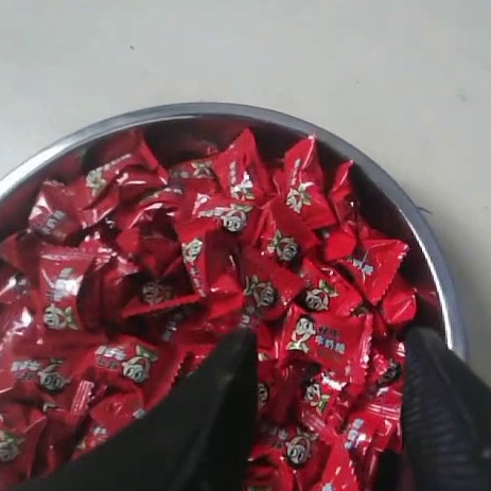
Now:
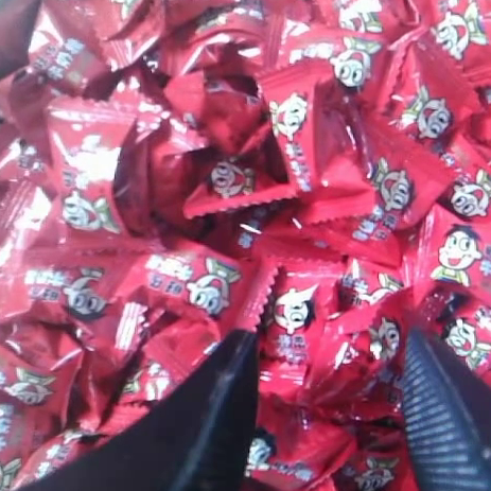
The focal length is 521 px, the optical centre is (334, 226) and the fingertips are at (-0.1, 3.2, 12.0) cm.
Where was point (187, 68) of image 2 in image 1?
[132, 224]
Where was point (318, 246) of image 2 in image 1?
[216, 337]
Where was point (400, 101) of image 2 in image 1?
[264, 239]
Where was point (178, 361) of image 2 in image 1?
[115, 423]
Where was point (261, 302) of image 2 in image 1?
[173, 375]
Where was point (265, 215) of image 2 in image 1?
[181, 318]
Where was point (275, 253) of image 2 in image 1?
[185, 343]
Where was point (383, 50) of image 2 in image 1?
[255, 209]
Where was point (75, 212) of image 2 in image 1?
[51, 317]
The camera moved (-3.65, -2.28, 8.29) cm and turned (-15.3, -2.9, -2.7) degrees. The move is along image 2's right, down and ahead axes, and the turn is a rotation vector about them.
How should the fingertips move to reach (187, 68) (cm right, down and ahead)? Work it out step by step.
Match in image 1: (132, 224)
Lens distortion: small
Corrected for the turn = (132, 224) rotated by (15.3, 2.9, 2.7) degrees = (158, 73)
Parallax in x = 158 - 187 = -29 px
Pixels from centre = 158 - 334 = -176 px
Depth = (focal length * move right - pixels from centre * move ahead) / parallax = (521 * (-3.65) - (-176) * 8.29) / (-29) = (-1901.65 - (-1459.04)) / (-29) = -442.61 / (-29) = 15.3 cm
Right of the camera = (x - centre x) * depth / focal length = (187 - 334) * 15.3 / 521 = -4.3 cm
Down from the camera = (y - centre y) * depth / focal length = (68 - 226) * 15.3 / 521 = -4.6 cm
From the fingertips = (right, down, depth) - fingertips = (-4.3, -4.6, 15.3) - (-0.1, 3.2, 12.0) = (-4.2, -7.8, 3.3) cm
Between the fingers? no
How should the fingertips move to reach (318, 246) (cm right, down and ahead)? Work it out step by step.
Match in image 1: (216, 337)
Lens distortion: small
Corrected for the turn = (216, 337) rotated by (15.3, 2.9, 2.7) degrees = (244, 191)
Parallax in x = 244 - 318 = -74 px
Pixels from centre = 244 - 334 = -90 px
Depth = (focal length * move right - pixels from centre * move ahead) / parallax = (521 * (-3.65) - (-90) * 8.29) / (-74) = (-1901.65 - (-746.1)) / (-74) = -1155.55 / (-74) = 15.6 cm
Right of the camera = (x - centre x) * depth / focal length = (318 - 334) * 15.6 / 521 = -0.5 cm
Down from the camera = (y - centre y) * depth / focal length = (246 - 226) * 15.6 / 521 = 0.6 cm
From the fingertips = (right, down, depth) - fingertips = (-0.5, 0.6, 15.6) - (-0.1, 3.2, 12.0) = (-0.4, -2.6, 3.6) cm
Between the fingers? no
